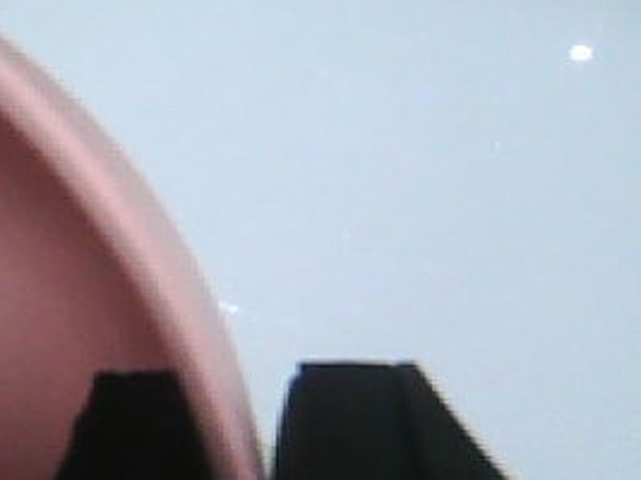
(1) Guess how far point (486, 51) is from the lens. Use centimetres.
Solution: 54.3 cm
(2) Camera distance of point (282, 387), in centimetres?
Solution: 41.4 cm
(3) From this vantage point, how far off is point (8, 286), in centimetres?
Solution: 13.1 cm
